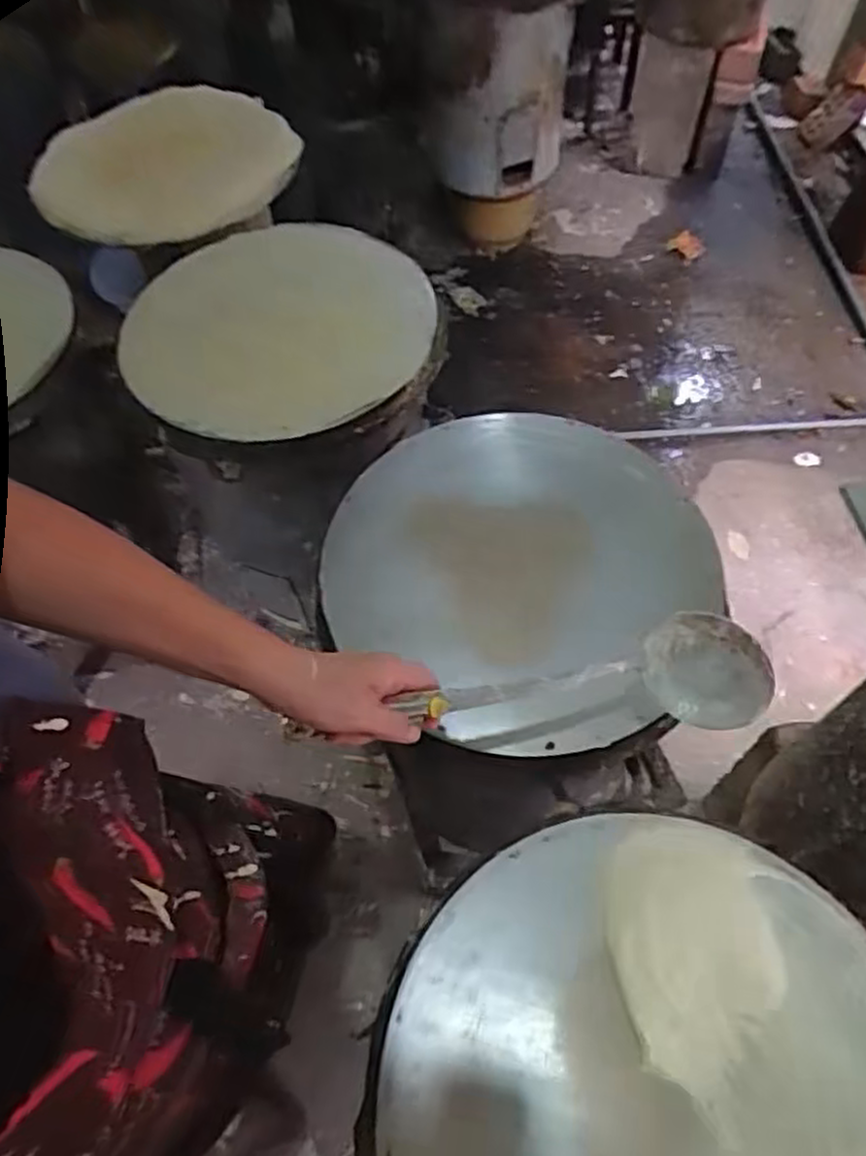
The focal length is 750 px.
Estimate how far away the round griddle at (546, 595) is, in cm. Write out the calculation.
Endpoints: (320, 584), (726, 584)
True size ≈ 41.1 cm
Apparent size = 726 − 320 = 406 px
Depth = focal length × true size ÷ apparent size = 750 × 41.1 ÷ 406 = 75.9 cm
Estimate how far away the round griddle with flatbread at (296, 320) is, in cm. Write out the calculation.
Endpoints: (120, 373), (435, 295)
True size ≈ 41.2 cm
Apparent size = √((435 − 120)² + (373 − 295)²) = 325 px
Depth = focal length × true size ÷ apparent size = 750 × 41.2 ÷ 325 = 95.1 cm
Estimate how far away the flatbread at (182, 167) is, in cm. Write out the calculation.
Endpoints: (40, 213), (289, 124)
True size ≈ 41.8 cm
Apparent size = √((289 − 40)² + (213 − 124)²) = 264 px
Depth = focal length × true size ÷ apparent size = 750 × 41.8 ÷ 264 = 118.7 cm
